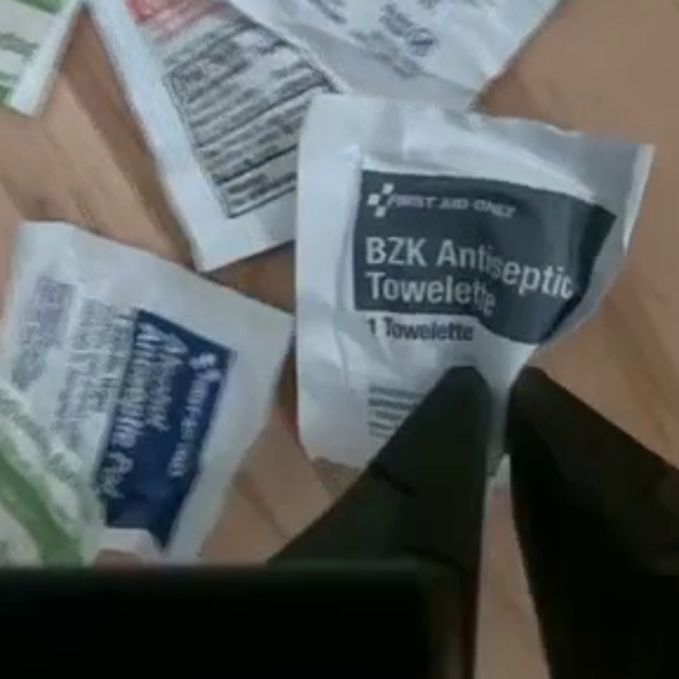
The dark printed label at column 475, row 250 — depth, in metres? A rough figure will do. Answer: Roughly 0.10 metres from the viewpoint.
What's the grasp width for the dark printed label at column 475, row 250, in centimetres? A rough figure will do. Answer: Just about 2 centimetres.
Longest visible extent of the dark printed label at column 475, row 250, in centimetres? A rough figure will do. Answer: Estimated 3 centimetres.
